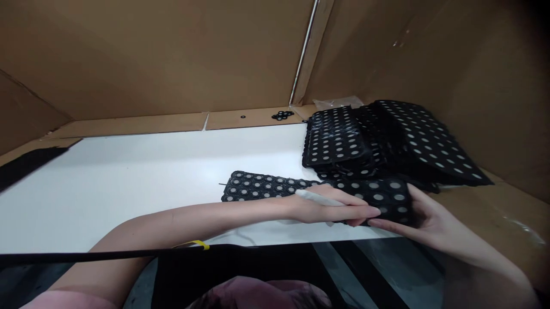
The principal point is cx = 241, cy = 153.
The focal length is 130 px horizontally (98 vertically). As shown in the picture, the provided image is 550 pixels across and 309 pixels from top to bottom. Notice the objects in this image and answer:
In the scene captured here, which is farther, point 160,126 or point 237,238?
point 160,126

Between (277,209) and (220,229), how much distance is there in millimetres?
87

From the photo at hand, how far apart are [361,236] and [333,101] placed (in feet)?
1.843

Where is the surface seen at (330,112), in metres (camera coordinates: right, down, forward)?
(0.269, -0.165, 0.407)

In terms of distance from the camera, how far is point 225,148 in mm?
363

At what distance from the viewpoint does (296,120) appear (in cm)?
47.3

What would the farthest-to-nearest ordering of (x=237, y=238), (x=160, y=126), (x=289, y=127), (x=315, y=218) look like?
(x=160, y=126) > (x=289, y=127) > (x=237, y=238) > (x=315, y=218)

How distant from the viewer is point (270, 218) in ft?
0.599

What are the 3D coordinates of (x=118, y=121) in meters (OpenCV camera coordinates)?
(-0.463, -0.159, 0.504)

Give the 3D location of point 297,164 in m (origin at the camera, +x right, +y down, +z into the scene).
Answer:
(0.132, 0.034, 0.321)

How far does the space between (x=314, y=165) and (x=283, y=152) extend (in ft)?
0.289

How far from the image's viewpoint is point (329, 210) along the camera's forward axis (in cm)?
17.1

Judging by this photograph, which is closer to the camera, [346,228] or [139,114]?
[346,228]

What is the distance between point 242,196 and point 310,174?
0.159m

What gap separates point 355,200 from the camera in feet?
0.598

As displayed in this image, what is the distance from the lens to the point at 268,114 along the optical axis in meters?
0.517

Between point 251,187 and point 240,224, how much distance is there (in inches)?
4.02

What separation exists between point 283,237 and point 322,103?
0.602m

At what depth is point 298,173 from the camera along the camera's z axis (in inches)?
11.69

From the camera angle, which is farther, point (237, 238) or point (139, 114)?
point (139, 114)

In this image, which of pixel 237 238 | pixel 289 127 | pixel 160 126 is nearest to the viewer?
pixel 237 238

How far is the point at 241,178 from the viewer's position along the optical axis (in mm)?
294

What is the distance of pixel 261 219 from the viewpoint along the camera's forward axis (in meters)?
0.184
